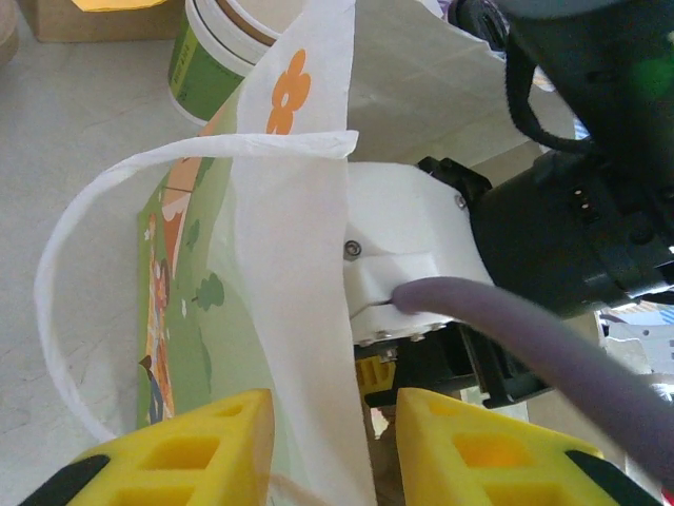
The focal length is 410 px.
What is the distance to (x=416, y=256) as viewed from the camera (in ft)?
0.391

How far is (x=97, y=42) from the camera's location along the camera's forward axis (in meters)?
0.323

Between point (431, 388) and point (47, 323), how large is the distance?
0.244 m

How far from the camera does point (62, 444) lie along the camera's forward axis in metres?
0.258

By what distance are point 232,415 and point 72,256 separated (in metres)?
0.261

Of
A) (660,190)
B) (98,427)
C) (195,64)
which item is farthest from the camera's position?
(195,64)

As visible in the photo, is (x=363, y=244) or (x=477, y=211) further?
(x=477, y=211)

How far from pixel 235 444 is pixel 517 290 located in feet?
0.367

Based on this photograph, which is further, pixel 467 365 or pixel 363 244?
pixel 467 365

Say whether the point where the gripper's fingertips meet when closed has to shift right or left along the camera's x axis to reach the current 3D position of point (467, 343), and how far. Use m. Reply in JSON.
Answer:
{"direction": "right", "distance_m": 0.046}

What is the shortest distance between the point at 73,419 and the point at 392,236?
26.0cm

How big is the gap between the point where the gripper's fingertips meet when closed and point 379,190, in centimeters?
6.5

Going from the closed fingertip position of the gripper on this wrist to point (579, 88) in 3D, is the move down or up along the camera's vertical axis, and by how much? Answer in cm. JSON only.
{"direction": "up", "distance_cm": 6.6}

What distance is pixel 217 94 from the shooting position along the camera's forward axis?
0.309 metres

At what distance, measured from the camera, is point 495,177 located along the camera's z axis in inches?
9.11

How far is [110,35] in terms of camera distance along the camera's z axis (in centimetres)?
32.0

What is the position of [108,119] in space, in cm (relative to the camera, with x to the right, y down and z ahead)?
(-17.1, -10.4, 31.6)

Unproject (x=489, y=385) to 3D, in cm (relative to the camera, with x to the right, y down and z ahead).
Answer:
(5.2, 4.3, 13.5)

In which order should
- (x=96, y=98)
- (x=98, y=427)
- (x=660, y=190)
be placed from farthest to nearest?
(x=96, y=98) > (x=98, y=427) > (x=660, y=190)

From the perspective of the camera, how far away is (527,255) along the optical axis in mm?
137

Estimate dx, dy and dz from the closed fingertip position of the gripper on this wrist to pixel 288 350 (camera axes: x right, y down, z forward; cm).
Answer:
(-1.1, -1.1, 1.0)

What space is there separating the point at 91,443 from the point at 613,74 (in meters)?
0.323

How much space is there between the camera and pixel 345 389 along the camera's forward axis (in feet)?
0.298

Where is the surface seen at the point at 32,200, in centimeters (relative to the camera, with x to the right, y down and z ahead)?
(-20.2, -3.6, 27.6)

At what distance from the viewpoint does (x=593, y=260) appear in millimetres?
126

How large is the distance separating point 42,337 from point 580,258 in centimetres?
29.6
